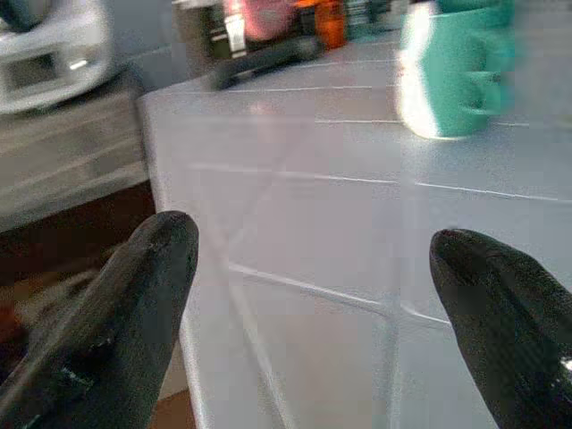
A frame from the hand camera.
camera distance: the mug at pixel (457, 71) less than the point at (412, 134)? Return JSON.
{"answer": true}

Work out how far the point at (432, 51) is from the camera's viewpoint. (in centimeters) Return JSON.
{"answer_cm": 25.0}

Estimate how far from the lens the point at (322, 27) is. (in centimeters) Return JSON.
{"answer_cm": 61.1}

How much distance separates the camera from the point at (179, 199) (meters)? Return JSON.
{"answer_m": 0.294}

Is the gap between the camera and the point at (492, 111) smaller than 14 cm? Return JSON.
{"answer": false}

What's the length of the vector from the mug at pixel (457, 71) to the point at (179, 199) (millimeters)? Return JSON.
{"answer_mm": 226}

